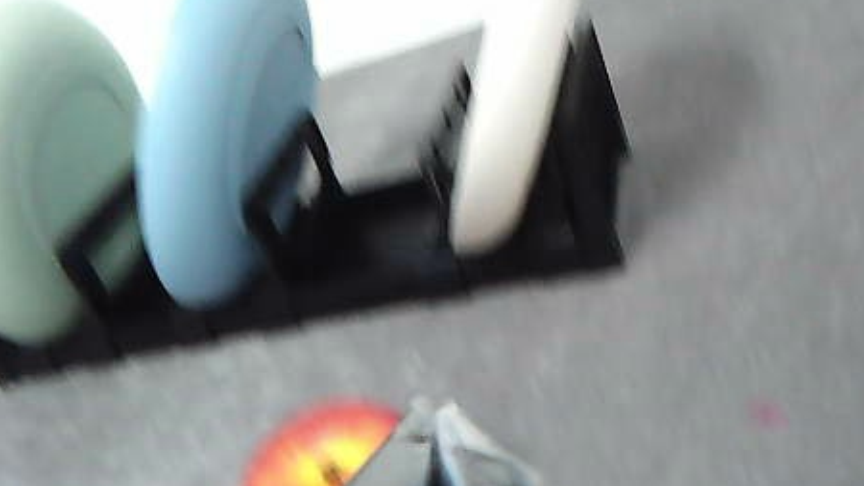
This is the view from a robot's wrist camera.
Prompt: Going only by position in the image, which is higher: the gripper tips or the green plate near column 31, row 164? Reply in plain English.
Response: The green plate near column 31, row 164 is higher in the image.

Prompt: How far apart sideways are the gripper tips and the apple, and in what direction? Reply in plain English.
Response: Something like 1.7 inches to the left.

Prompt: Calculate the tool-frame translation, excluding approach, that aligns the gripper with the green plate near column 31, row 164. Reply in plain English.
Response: It's 8.3 inches to the left and 1.7 inches down.

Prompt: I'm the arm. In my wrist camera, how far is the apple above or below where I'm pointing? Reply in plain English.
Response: Around 3.6 inches down, I think.

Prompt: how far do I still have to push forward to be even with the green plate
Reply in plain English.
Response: It's 12.9 inches.

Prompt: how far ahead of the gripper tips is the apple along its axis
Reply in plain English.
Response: Around 4.7 inches forward.

